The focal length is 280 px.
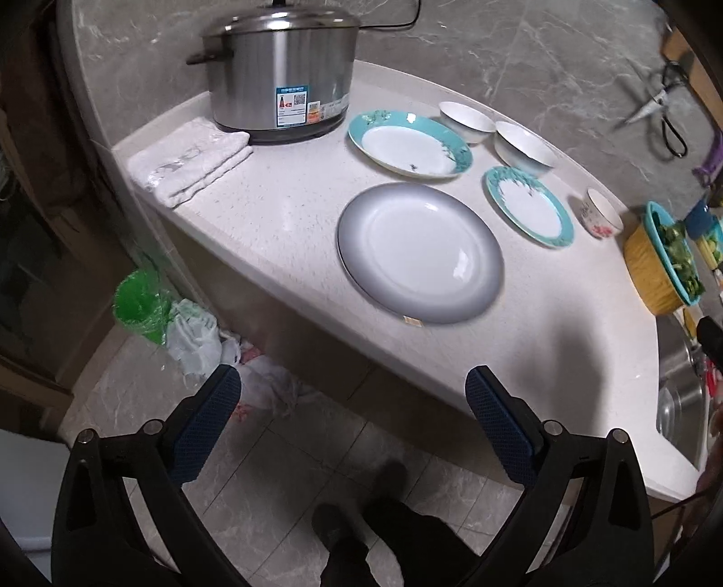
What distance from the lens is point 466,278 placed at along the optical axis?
0.896 feet

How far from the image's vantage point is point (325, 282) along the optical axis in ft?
0.831

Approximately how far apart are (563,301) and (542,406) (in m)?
0.144

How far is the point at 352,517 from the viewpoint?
0.761 metres

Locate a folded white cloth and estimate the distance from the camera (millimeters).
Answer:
(190,158), 290 millimeters

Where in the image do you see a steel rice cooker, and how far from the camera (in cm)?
(280, 72), 25.9 cm

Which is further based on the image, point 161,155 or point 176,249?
point 176,249

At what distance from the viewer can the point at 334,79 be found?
0.287m

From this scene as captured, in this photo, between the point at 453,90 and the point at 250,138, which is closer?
the point at 250,138

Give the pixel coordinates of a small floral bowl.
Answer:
(603,219)

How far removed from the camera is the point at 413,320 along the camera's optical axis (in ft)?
0.772

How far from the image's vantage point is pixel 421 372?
0.225 meters

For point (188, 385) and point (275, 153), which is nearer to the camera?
point (275, 153)

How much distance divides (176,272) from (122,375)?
76.8cm

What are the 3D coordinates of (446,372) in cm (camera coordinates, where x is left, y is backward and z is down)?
(-7.9, -22.5, 7.0)

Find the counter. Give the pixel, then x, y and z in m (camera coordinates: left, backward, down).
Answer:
(280, 217), at (0.078, -0.286, -0.079)

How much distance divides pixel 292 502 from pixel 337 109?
110.1 cm

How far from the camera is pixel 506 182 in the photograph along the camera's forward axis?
0.384 metres

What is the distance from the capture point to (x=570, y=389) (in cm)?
22.4

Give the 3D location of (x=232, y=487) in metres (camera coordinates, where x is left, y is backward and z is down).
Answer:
(0.436, -0.749, 0.703)

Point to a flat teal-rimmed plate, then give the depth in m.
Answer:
(529,208), 0.359 m

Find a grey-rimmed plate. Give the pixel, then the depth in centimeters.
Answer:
(420, 253), 28.0 centimeters

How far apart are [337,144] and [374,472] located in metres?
1.004
